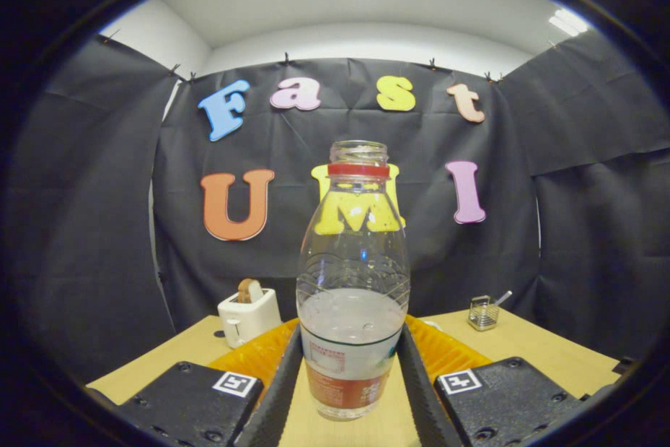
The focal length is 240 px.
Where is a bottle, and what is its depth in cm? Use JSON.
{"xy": [352, 280], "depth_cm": 9.5}
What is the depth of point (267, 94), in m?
0.903
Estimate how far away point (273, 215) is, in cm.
83.6
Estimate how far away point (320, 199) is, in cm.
86.3
